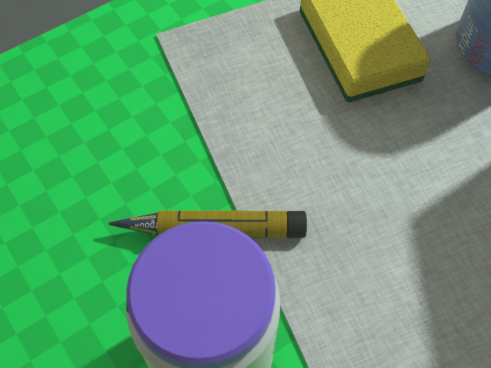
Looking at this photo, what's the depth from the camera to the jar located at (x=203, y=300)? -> approx. 28.2 cm
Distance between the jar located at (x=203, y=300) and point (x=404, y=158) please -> approx. 21.8 cm
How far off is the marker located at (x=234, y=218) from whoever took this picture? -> approx. 40.5 cm
